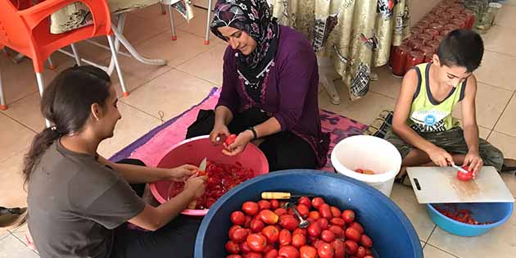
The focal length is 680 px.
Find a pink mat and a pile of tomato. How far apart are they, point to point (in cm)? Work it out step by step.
Pink mat: at (184, 119), depth ≈ 394.8 cm
Pile of tomato: at (216, 182), depth ≈ 323.8 cm
Difference across the image ≈ 38.1 cm
Depth difference = 394.8 - 323.8 = 71.0 cm
Total distance = sqrt(difference across the image^2 + depth difference^2) = sqrt(38.1^2 + 71.0^2) = 80.6 cm
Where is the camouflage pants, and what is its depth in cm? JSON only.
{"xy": [451, 146], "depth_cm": 342.1}
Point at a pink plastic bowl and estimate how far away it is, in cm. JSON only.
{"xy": [196, 156], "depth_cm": 338.6}
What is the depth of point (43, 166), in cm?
254.4
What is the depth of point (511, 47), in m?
4.794
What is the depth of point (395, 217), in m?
2.690
